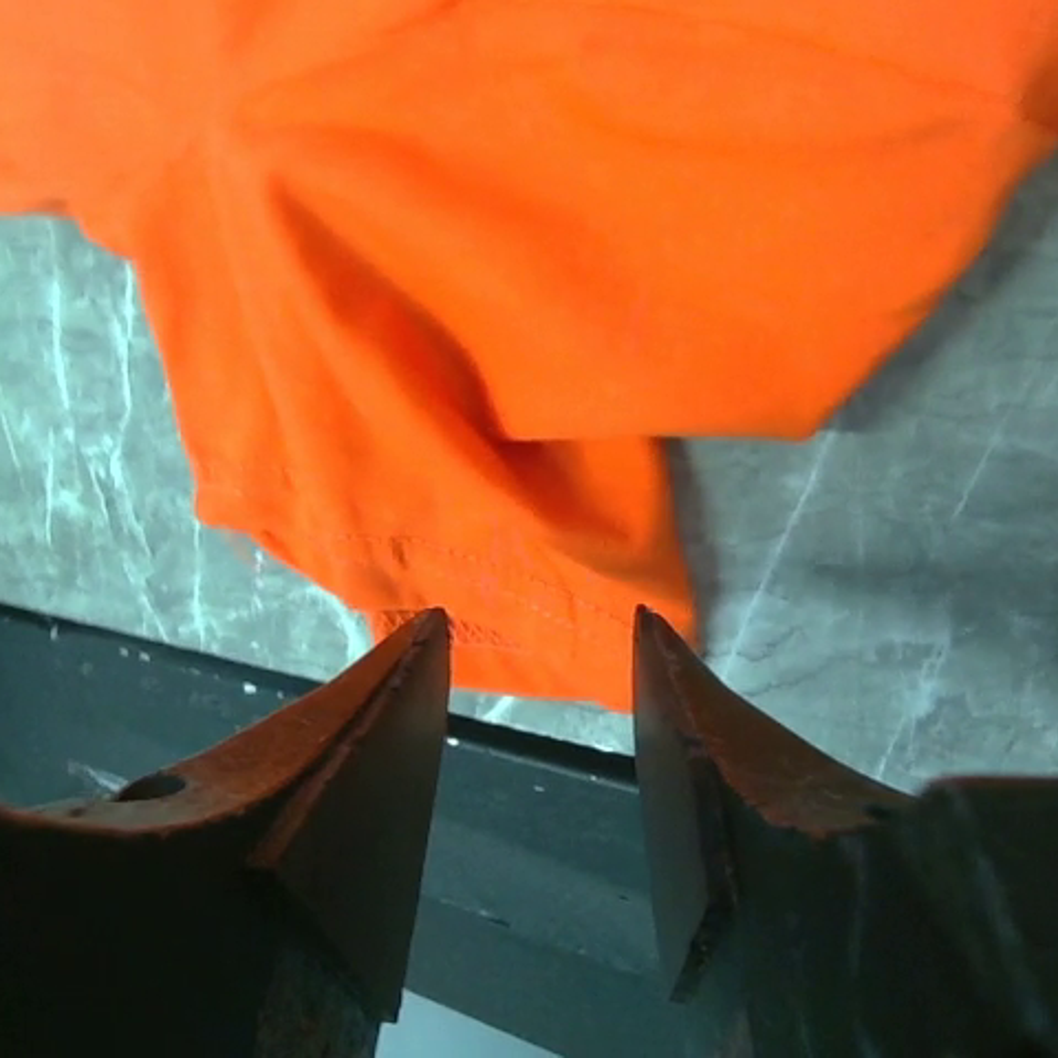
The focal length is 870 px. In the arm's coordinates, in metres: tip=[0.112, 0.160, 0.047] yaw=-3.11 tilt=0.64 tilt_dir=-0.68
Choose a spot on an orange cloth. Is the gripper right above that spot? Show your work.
Orange cloth: pixel (459, 252)
Where the gripper would land: (602, 571)
Error right in the image ≈ -0.029 m
Error up in the image ≈ 0.058 m
Image right, in the arm's axes = (cos(yaw), sin(yaw)) = (cos(-3.11), sin(-3.11)) = (-1.000, -0.032)
Image up, in the arm's axes = (-sin(yaw), cos(yaw)) = (0.032, -1.000)
Move = error right × image right + error up × image up = -0.029 × (-1.000, -0.032) + 0.058 × (0.032, -1.000) = (0.031, -0.057) m
Goal = tip + move = (0.112, 0.160) + (0.031, -0.057) = (0.143, 0.103) m
Length of the move = √(0.031² + (-0.057)²) = 0.065 m
Lined up (within 0.02 m)? 0.065 ≥ 0.02, so no
